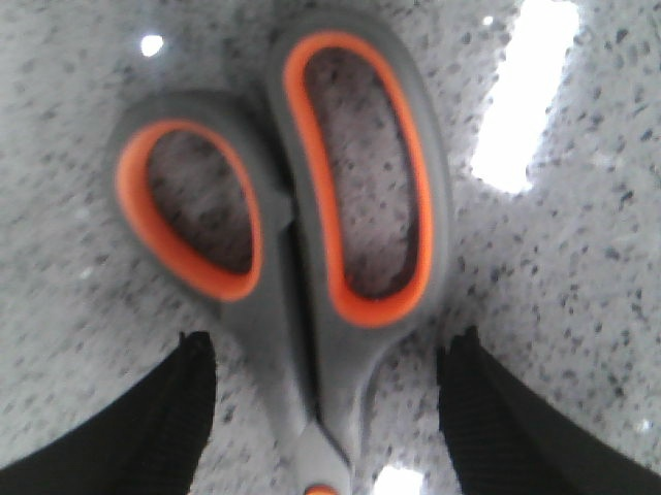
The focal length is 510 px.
farther of point (121, 385) and point (228, 110) = point (121, 385)
depth of point (206, 75) (mm) = 120
point (64, 333) depth (from camera) (mm) = 145
nearer to lens (point (100, 372) / point (161, 480)) = point (161, 480)
range to point (431, 479) (mm) = 143
